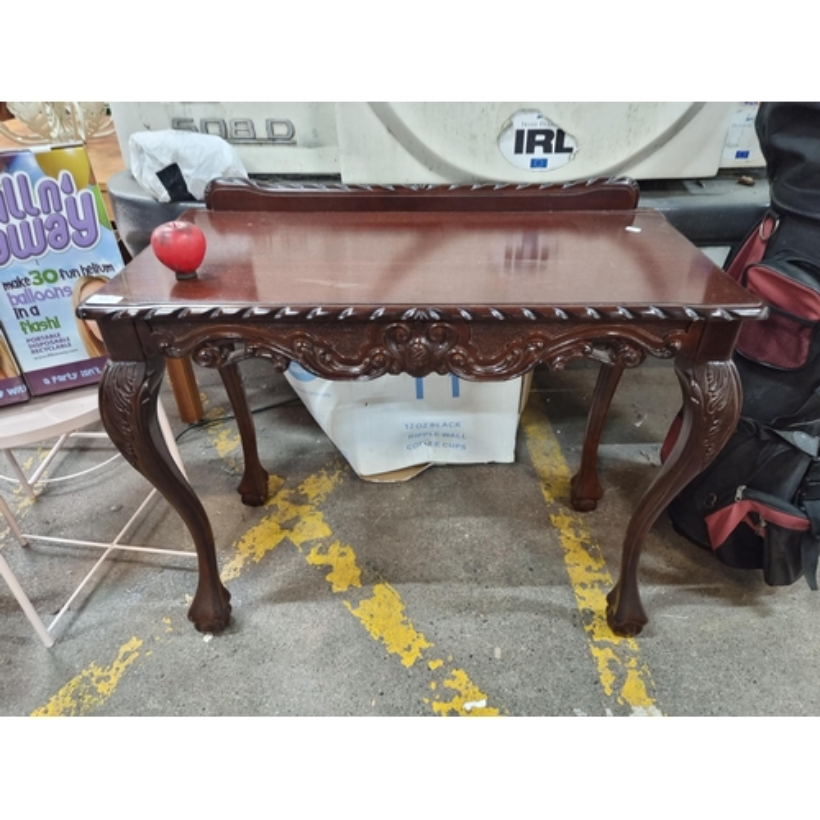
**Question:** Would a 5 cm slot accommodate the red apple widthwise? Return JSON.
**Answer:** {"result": false}

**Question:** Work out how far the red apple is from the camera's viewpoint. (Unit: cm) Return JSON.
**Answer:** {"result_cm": 104.7}

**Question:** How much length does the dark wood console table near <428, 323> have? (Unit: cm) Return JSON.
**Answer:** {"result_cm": 99.3}

